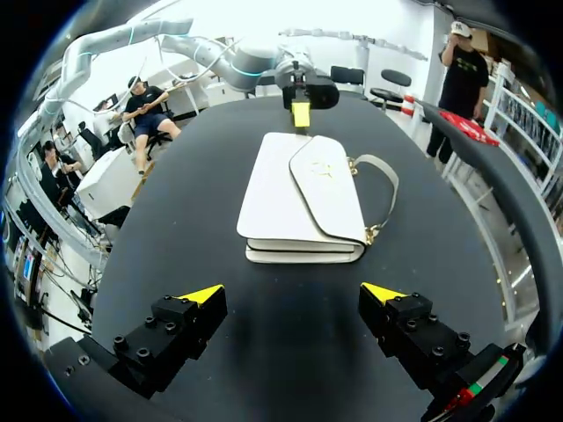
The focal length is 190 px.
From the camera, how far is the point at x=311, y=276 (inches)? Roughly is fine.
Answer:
Approximately 8 inches.
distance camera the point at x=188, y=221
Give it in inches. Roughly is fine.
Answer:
About 10 inches from the camera.
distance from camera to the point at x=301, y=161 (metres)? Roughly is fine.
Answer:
It's about 0.23 metres away.
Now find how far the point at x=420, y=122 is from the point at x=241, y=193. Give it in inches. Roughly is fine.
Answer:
Looks like 51 inches.
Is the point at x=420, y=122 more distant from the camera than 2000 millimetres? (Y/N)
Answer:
N
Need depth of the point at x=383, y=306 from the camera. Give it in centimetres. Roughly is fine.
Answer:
The point at x=383, y=306 sits about 8 centimetres away.
